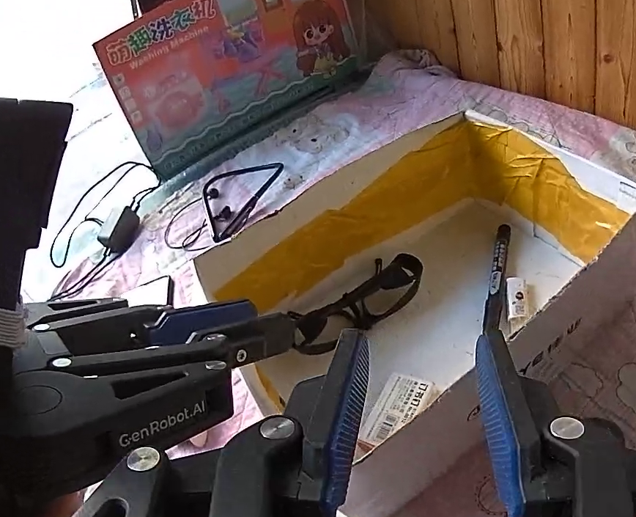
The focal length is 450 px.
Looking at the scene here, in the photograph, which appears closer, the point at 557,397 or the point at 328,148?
the point at 557,397

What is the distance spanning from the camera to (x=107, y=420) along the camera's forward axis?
0.104 m

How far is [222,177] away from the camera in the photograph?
2.323ft

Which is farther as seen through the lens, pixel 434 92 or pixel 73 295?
pixel 434 92

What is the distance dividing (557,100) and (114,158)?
0.902 m

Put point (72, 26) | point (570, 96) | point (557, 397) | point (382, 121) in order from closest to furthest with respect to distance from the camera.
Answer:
point (557, 397), point (570, 96), point (382, 121), point (72, 26)

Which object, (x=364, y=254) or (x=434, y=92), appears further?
(x=434, y=92)

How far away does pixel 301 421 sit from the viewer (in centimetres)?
9.0

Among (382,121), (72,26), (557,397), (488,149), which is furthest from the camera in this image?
(72,26)

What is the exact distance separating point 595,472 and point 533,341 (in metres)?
0.195

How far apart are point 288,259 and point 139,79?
1.672 ft

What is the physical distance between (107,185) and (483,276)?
761mm

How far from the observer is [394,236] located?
46.3 cm

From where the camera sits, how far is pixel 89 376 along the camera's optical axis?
0.122 meters

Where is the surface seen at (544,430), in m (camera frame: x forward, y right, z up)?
(0.075, 0.042, -0.034)

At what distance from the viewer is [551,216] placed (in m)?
0.385

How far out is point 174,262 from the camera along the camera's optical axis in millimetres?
588

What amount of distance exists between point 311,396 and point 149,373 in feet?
0.201

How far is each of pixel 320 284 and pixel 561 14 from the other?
483 mm

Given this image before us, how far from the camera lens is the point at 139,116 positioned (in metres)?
0.736

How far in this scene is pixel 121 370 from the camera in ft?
0.447

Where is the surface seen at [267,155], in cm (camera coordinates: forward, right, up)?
(71.8, -8.5, 16.3)

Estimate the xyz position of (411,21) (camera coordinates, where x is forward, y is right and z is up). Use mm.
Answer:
(751, 159, 444)
